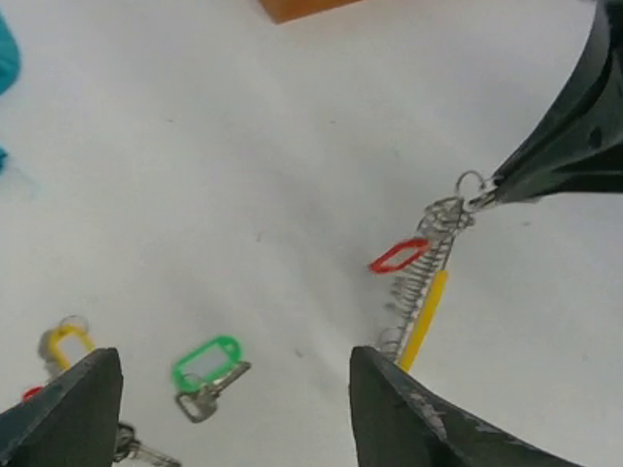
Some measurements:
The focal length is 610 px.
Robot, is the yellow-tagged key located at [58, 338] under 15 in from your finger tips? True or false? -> True.
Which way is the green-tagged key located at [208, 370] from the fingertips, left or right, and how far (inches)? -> Left: 0.7 in.
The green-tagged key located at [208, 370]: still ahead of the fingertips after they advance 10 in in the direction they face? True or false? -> False.
